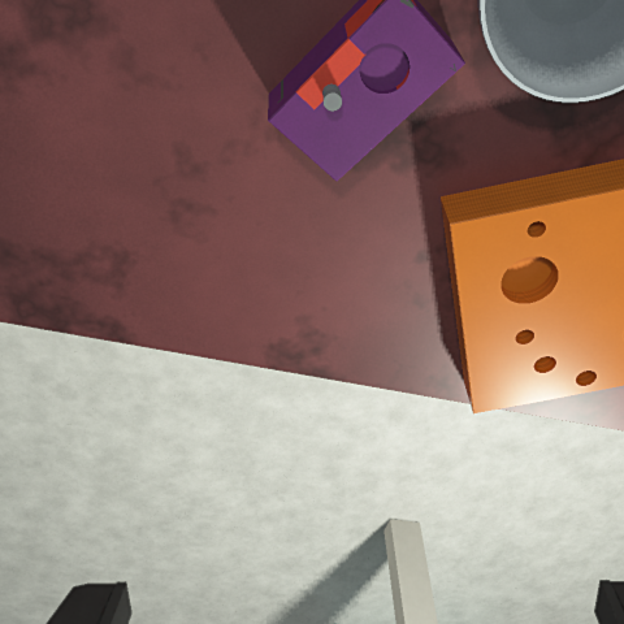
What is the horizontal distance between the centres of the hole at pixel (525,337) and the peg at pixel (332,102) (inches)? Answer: 6 inches
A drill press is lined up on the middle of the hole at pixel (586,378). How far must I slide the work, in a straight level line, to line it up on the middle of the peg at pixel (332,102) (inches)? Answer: 8 inches
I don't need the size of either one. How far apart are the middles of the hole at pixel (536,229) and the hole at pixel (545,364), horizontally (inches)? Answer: 3 inches
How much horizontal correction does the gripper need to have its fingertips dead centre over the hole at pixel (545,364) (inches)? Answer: 7 inches
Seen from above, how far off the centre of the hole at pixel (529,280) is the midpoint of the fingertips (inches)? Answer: 5 inches
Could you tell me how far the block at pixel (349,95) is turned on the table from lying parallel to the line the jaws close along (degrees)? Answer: 44°
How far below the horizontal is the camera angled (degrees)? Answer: 52°
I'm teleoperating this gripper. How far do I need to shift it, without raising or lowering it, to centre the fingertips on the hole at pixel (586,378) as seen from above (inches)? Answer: 8 inches
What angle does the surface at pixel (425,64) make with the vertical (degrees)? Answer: 90°
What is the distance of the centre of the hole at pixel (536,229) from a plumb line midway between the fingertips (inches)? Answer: 4 inches
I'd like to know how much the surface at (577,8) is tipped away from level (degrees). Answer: 0°
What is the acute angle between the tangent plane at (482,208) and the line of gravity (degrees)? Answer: 0°
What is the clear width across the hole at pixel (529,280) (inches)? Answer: 1 inch
